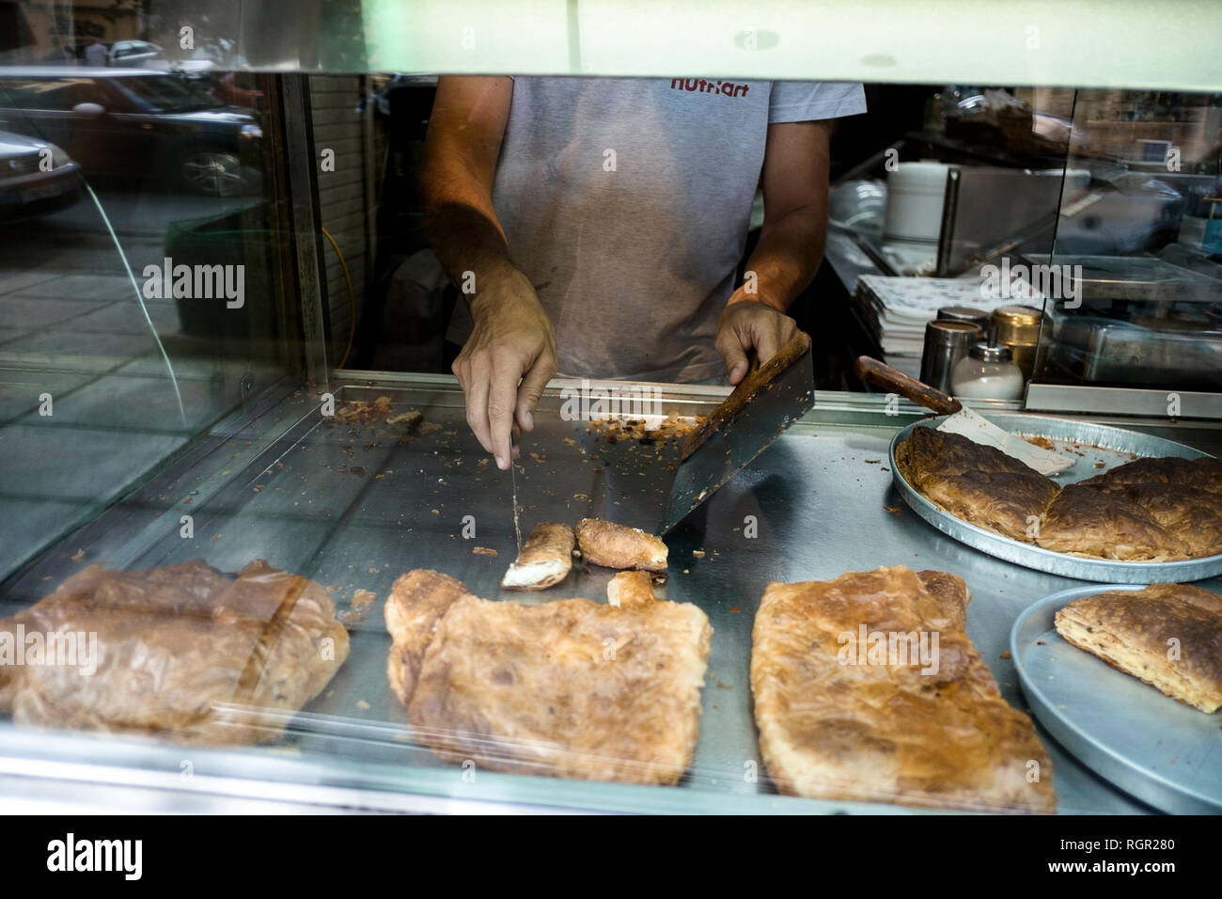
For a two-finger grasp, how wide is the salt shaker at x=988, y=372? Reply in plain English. Roughly 72 millimetres.
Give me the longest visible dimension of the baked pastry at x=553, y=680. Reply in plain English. 197 millimetres, roughly.
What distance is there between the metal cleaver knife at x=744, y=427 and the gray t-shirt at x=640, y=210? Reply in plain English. Just about 486 millimetres.
